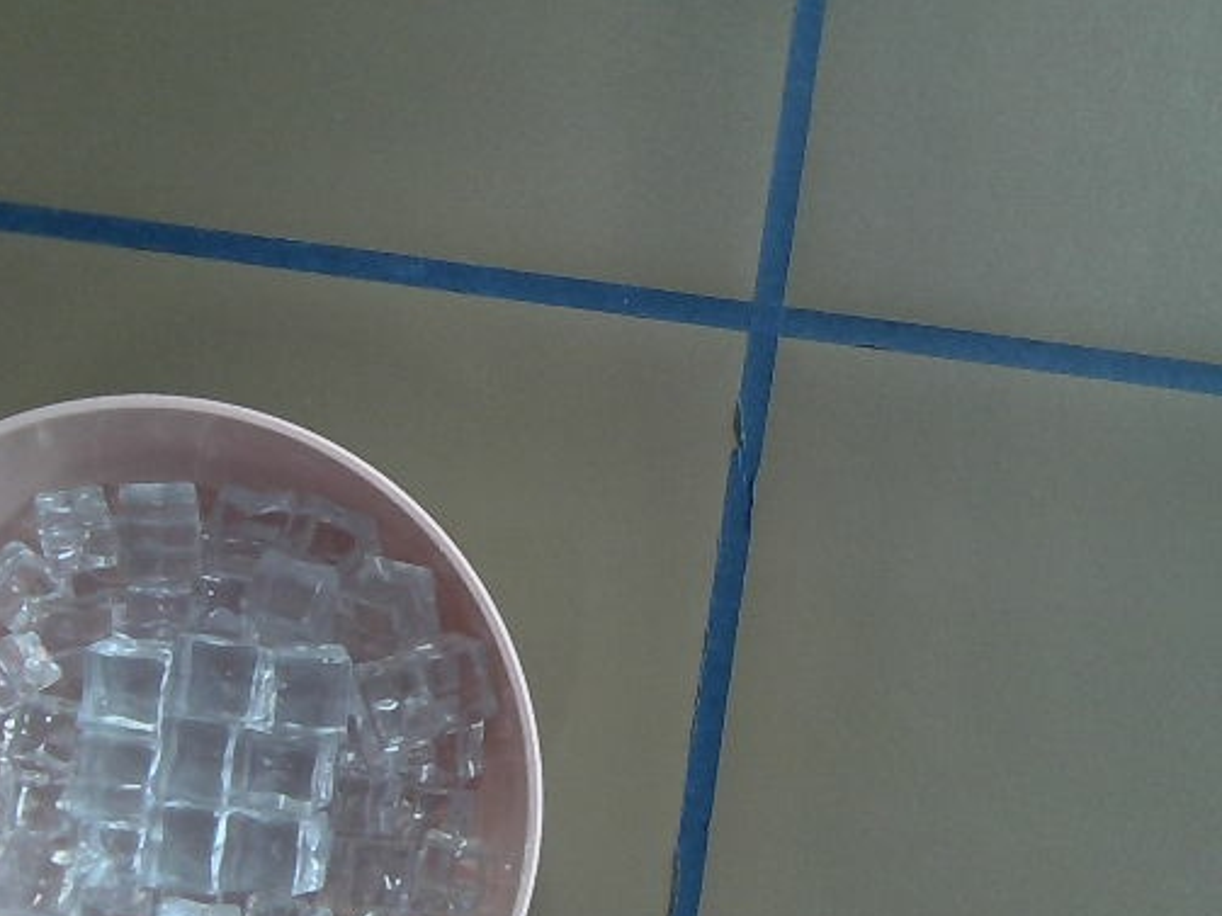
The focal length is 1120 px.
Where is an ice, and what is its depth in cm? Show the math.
Pixel: (76, 533)
Endpoints: (69, 489), (83, 568)
Size in pixels = √((83 - 69)² + (568 - 489)²) = 80 px
Real size ≈ 2.3 cm
Distance = focal length · real size / size in pixels = 1120 · 2.3 / 80 = 32.2 cm
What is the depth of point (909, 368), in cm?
37.9
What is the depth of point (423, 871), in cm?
33.0
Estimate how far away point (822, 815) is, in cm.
37.5
